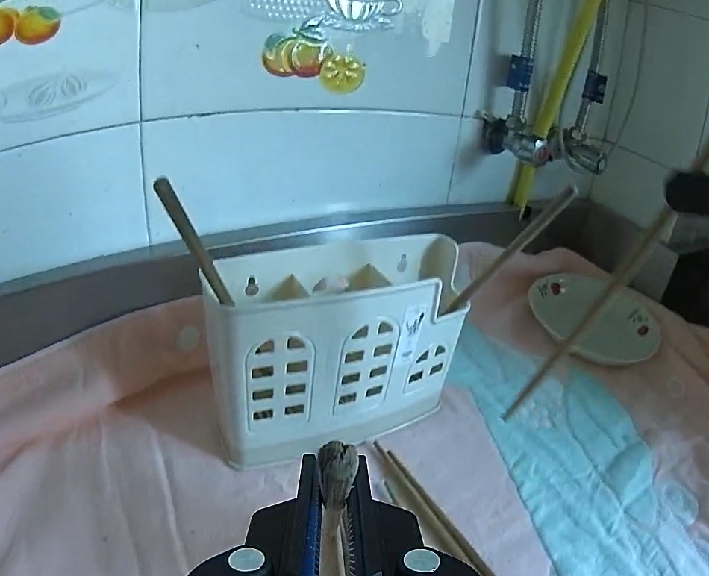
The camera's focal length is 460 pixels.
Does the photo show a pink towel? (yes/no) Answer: yes
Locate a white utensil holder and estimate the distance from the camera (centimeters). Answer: (330, 349), 29 cm
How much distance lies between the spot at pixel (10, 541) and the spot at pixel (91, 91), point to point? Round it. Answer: 33 cm
